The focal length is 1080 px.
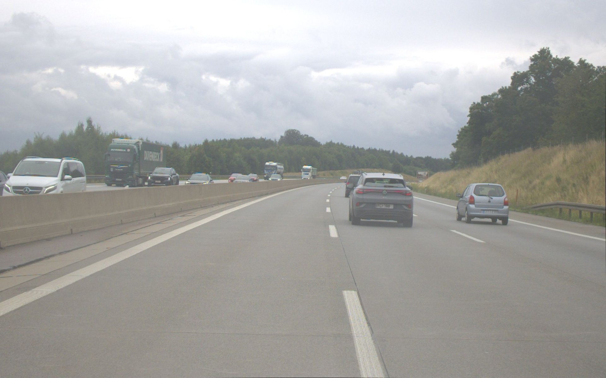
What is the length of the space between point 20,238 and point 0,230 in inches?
38.4

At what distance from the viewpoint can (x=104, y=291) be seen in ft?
43.2

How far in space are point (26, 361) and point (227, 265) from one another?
872 cm

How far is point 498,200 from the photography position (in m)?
36.4

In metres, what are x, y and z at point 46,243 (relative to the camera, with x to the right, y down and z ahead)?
(-5.08, 1.17, 21.61)

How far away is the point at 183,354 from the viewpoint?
897 cm

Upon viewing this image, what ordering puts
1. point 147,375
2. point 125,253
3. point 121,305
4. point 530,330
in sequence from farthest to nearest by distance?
point 125,253
point 121,305
point 530,330
point 147,375

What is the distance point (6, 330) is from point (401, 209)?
21.0 metres

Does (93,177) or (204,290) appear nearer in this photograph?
(204,290)

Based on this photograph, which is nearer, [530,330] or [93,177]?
[530,330]

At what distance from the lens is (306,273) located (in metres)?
16.1

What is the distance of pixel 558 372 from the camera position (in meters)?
8.56

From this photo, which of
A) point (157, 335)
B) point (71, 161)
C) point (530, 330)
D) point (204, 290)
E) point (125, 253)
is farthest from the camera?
point (71, 161)

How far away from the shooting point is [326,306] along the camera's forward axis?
40.3 ft

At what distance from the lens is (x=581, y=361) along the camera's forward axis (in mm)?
9045

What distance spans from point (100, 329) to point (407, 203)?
20604mm

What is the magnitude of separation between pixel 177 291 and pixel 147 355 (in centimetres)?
459

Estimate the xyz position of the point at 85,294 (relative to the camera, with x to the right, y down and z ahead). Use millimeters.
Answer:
(-2585, 1298, 12943)

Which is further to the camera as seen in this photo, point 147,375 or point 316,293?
point 316,293

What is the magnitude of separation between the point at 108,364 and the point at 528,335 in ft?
13.7

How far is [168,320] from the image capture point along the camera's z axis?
35.9ft

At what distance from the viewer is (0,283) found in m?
14.1

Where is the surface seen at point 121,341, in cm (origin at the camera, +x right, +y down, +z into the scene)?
(-157, 136, 949)
